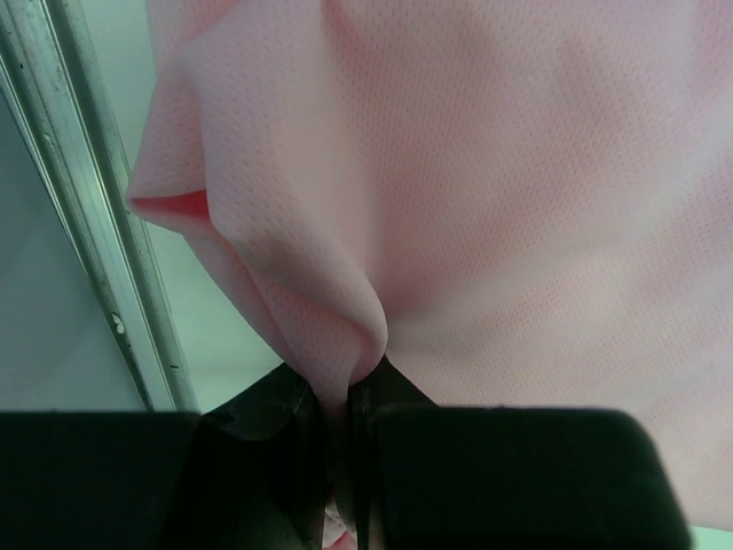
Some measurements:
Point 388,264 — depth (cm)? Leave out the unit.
12.0
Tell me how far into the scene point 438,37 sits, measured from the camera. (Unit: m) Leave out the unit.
0.092
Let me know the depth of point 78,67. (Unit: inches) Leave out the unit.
4.5
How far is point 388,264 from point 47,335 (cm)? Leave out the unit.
14.4
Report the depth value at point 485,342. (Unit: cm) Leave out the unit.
13.4
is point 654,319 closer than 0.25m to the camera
yep
